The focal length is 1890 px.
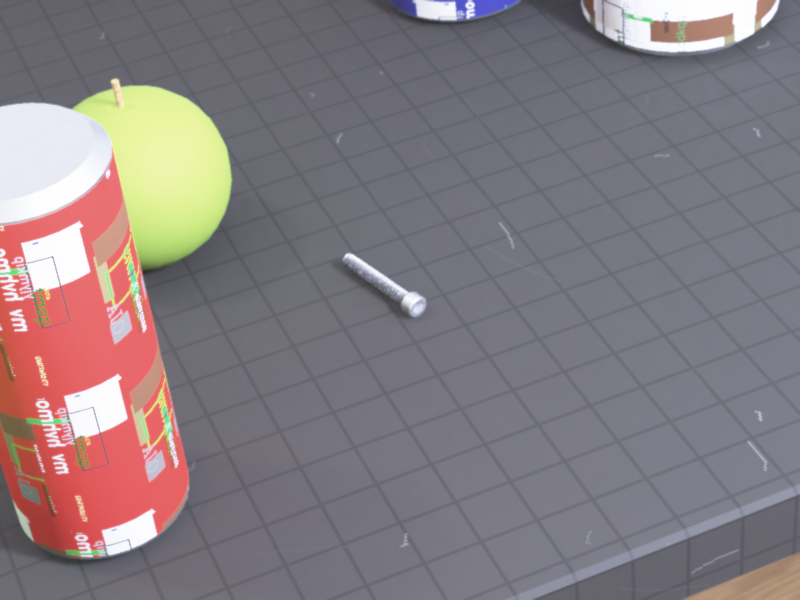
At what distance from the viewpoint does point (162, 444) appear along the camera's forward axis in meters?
0.556

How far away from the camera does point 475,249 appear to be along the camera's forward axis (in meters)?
0.667

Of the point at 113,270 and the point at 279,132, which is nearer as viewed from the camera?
the point at 113,270

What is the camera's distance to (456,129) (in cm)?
72.5

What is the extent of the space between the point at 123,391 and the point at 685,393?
0.182 m

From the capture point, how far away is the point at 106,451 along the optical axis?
0.539 metres

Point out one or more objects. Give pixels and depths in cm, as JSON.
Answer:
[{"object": "can", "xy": [78, 347], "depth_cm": 51.4}]

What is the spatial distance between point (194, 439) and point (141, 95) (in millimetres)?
127

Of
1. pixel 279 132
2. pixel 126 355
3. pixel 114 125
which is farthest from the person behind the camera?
pixel 279 132

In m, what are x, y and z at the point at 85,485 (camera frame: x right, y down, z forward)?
(-0.090, 0.053, 0.544)

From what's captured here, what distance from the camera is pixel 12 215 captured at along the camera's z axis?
1.587 feet

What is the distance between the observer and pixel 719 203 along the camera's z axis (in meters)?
0.674

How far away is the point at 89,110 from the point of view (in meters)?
0.650

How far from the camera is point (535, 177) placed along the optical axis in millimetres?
697

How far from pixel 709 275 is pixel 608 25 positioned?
0.148 metres

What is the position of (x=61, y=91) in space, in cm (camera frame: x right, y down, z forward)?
(-13.8, -8.5, 77.3)

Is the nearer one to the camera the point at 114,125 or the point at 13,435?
the point at 13,435

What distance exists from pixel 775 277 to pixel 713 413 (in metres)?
0.071
